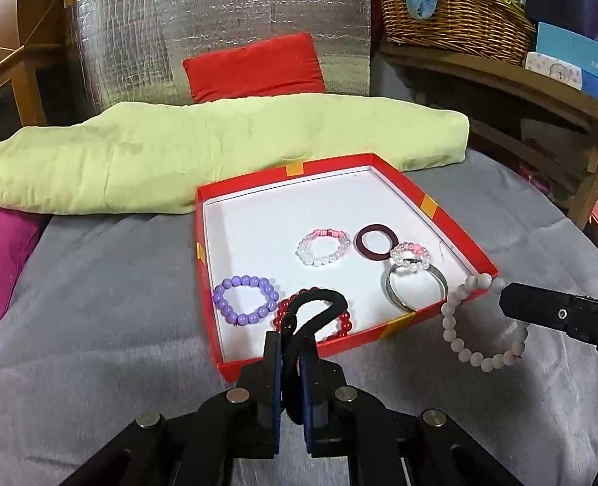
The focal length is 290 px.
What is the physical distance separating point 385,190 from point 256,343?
27.5cm

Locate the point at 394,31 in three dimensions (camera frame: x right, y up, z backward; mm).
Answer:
(283, 618, -633)

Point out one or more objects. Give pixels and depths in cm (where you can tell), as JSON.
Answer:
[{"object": "looped black elastic hair tie", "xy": [317, 307]}, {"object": "shallow red cardboard tray", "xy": [449, 220], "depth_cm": 29.0}]

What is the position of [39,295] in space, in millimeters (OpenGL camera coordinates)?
(-335, -60, -252)

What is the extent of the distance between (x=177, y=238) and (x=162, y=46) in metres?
0.76

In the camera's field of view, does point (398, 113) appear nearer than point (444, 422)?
No

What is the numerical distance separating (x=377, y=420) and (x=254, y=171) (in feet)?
1.19

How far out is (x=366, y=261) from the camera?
0.913 ft

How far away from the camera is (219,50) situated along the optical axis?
73.8 centimetres

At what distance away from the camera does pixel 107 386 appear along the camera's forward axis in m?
0.18

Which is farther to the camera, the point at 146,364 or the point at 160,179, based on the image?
the point at 160,179

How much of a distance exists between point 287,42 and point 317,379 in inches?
37.23

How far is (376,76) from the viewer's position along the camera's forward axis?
0.94 metres

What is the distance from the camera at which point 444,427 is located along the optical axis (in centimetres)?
5.8

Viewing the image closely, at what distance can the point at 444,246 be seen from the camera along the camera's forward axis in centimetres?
29.6

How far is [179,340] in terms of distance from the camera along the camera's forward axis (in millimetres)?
222

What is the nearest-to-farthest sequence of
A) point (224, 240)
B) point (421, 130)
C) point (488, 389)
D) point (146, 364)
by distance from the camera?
point (488, 389) < point (146, 364) < point (224, 240) < point (421, 130)

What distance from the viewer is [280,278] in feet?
0.87
